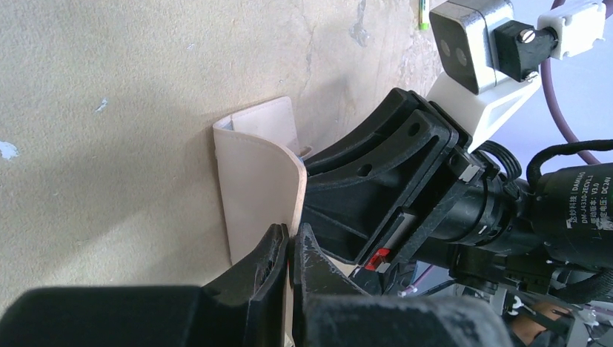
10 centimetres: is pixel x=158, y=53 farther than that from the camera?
Yep
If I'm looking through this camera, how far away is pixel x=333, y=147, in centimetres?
20 centimetres
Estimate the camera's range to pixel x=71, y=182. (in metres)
0.13 metres
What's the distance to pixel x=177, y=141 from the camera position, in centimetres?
17 centimetres
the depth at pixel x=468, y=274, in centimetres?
39 centimetres
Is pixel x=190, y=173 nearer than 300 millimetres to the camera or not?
Yep
